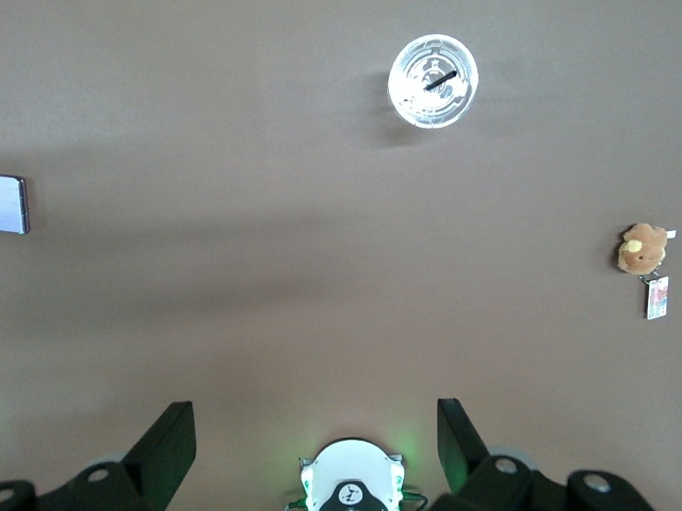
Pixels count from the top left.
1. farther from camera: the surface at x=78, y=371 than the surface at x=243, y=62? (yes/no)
yes
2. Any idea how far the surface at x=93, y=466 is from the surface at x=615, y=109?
The distance of the surface at x=93, y=466 from the surface at x=615, y=109 is about 0.709 metres.
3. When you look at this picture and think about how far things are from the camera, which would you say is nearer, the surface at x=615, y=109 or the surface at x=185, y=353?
Out of the surface at x=615, y=109 and the surface at x=185, y=353, closest to the camera is the surface at x=615, y=109.
